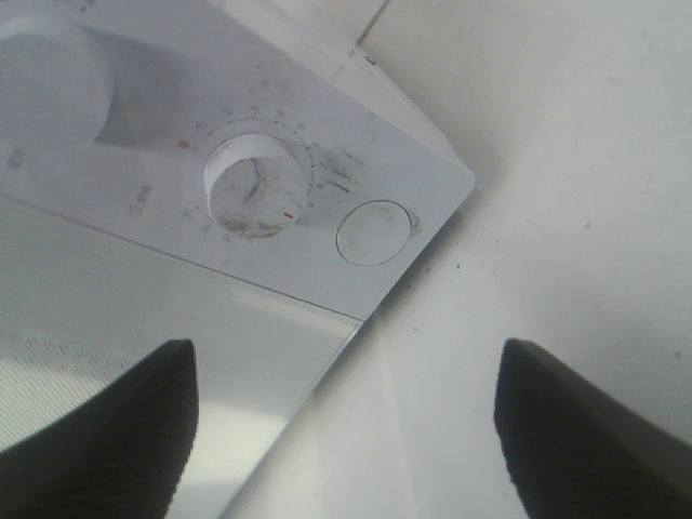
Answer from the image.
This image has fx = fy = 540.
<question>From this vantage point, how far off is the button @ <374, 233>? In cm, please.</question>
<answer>I'd say 24.4 cm.</answer>
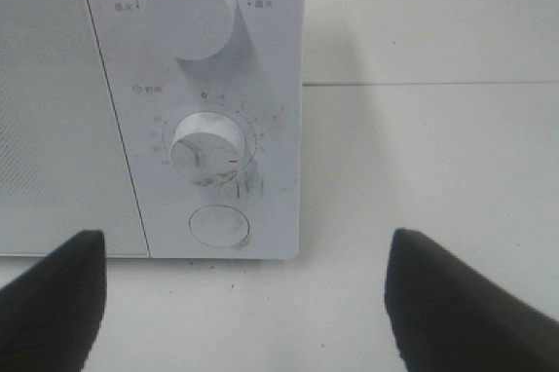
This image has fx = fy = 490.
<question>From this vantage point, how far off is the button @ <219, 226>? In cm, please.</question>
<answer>I'd say 28.8 cm.</answer>
